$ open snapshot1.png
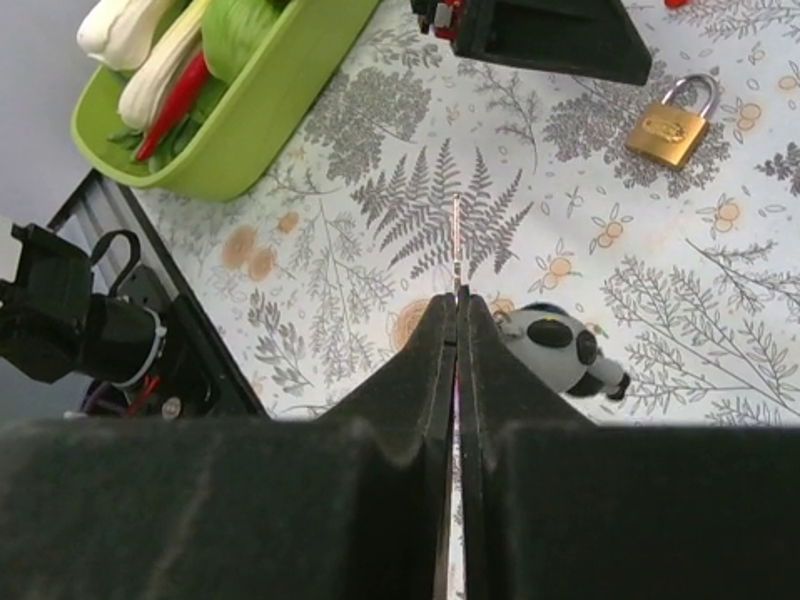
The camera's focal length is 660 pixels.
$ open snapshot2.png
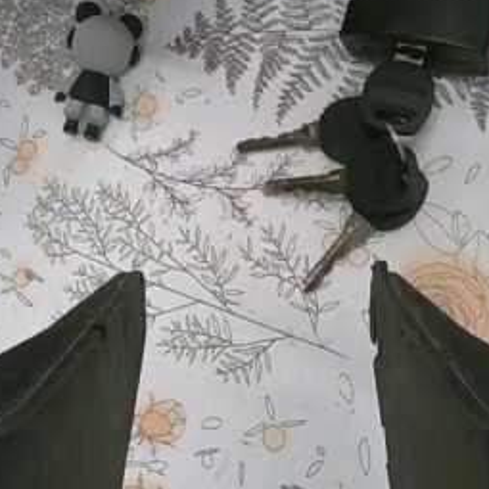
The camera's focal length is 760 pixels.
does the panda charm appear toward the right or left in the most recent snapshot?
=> Left
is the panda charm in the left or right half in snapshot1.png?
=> Right
